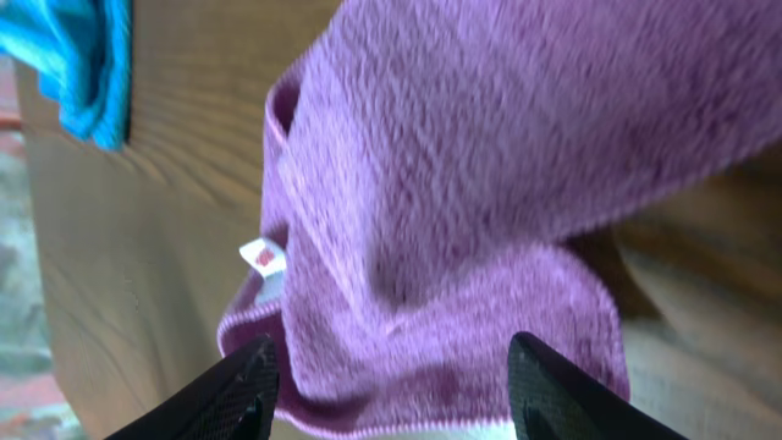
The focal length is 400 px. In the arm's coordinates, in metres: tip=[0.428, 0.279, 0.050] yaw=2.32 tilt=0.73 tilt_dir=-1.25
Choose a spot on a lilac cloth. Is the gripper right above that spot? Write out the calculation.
Lilac cloth: pixel (484, 122)
Spot straight below the gripper: (475, 309)
Gap right in the picture ≈ 0.007 m
Gap up in the picture ≈ 0.059 m
Picture right, in the arm's axes = (cos(yaw), sin(yaw)) = (cos(2.32), sin(2.32)) = (-0.681, 0.732)
Picture up, in the arm's axes = (-sin(yaw), cos(yaw)) = (-0.732, -0.681)
Move = gap right · picture right + gap up · picture up = 0.007 · (-0.681, 0.732) + 0.059 · (-0.732, -0.681) = (-0.048, -0.035) m
Target = tip + move = (0.428, 0.279) + (-0.048, -0.035) = (0.380, 0.244) m
Distance to move = √((-0.048)² + (-0.035)²) = 0.059 m
Lined up (within 0.02 m)? 0.059 ≥ 0.02, so no
